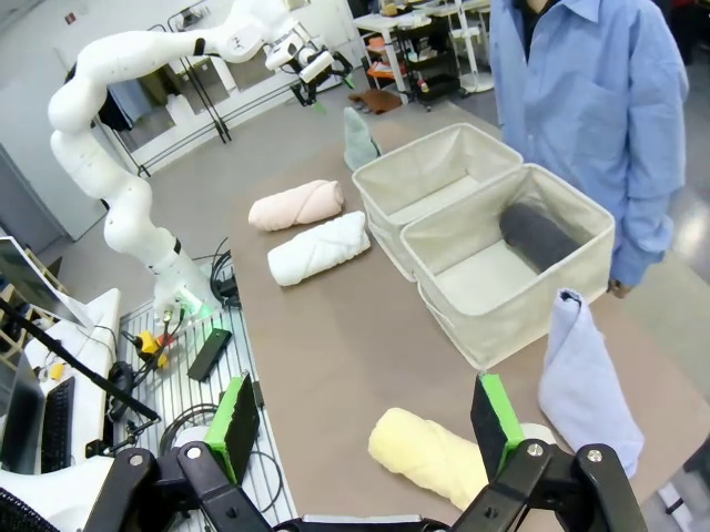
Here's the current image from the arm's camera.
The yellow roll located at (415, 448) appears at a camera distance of 46.2 cm.
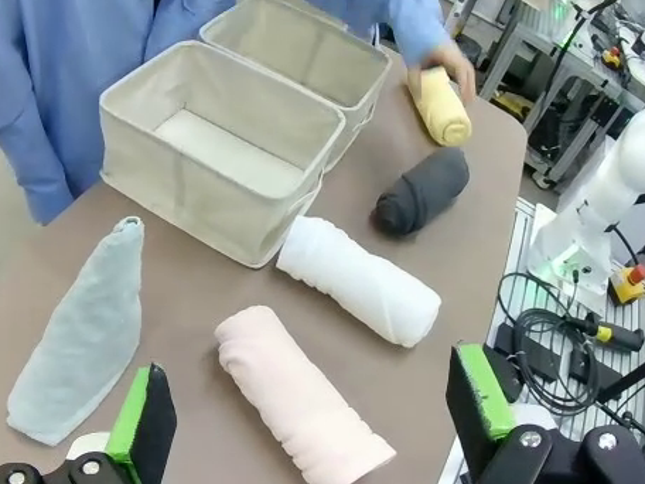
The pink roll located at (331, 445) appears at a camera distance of 47.4 cm.
